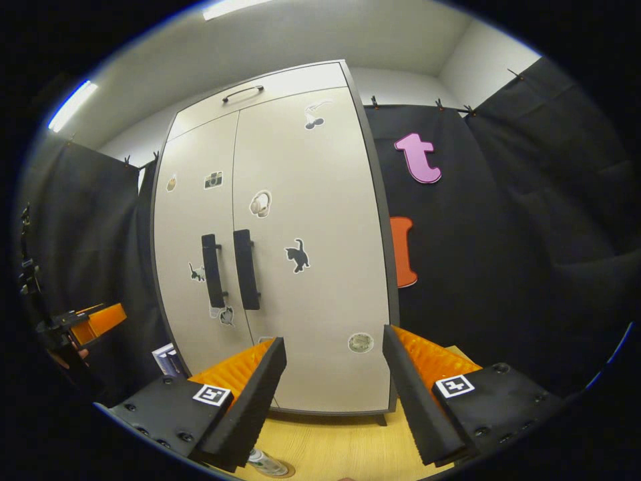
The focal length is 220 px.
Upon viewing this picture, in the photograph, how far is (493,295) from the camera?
0.692m

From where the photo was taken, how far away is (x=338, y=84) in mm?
344

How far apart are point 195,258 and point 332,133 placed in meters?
0.369

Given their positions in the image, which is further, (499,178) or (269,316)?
(499,178)

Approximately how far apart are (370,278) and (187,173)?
451 millimetres

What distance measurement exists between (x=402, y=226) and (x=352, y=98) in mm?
621

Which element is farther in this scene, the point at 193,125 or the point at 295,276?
the point at 193,125

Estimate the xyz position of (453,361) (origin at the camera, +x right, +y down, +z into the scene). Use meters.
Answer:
(0.071, 0.073, 0.080)

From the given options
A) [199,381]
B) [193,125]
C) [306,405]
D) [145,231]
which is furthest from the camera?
[145,231]

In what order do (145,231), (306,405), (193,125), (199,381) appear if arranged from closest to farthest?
(199,381) < (306,405) < (193,125) < (145,231)

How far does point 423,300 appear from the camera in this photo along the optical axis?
78.1 cm

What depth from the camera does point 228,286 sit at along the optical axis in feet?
1.142

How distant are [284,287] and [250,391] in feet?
0.851

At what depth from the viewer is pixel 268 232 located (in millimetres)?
337

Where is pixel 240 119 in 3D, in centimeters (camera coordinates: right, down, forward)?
(-17.8, -30.2, 37.1)

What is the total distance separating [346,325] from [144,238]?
32.68 inches

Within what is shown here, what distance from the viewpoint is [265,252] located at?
336mm

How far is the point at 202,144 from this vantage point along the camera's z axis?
38.8cm

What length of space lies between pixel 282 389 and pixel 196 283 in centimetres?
30.1

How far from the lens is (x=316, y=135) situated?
13.37 inches

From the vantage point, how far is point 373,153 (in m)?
0.328

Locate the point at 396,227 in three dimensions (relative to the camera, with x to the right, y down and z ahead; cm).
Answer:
(31.4, -6.2, 83.3)

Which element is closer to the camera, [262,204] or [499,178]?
[262,204]
